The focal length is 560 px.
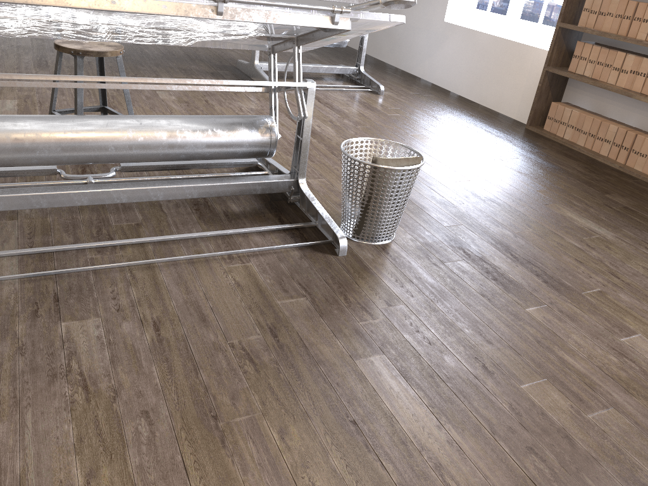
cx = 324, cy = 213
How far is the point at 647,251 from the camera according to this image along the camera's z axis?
268 cm

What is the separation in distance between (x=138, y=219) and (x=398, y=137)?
6.78 feet

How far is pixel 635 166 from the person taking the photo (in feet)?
12.6

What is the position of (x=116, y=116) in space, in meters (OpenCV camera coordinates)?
(-0.85, -0.40, 2.28)

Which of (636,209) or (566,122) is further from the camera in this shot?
(566,122)

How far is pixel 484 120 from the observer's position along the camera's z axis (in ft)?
15.0

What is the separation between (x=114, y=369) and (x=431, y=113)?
3.59 m

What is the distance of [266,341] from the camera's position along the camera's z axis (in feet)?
5.57

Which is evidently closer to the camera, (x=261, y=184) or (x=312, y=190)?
(x=261, y=184)

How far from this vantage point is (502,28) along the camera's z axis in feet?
16.4

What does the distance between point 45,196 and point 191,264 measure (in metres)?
0.61

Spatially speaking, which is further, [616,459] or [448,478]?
[616,459]

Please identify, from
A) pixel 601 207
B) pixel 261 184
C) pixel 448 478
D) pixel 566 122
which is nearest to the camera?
pixel 448 478

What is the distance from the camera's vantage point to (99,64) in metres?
2.92

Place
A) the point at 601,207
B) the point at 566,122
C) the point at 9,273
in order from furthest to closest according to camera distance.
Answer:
the point at 566,122, the point at 601,207, the point at 9,273

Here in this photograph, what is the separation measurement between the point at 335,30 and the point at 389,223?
31.4 inches

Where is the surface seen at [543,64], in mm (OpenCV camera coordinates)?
(1747, -1186, 4464)

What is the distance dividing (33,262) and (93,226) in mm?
307

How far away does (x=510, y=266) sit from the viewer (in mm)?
2355

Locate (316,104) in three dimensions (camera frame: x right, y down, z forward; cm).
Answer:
(-6, -85, 432)

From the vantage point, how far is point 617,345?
1935 mm

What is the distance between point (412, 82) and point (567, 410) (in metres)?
4.41

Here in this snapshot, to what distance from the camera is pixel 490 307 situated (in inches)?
80.4
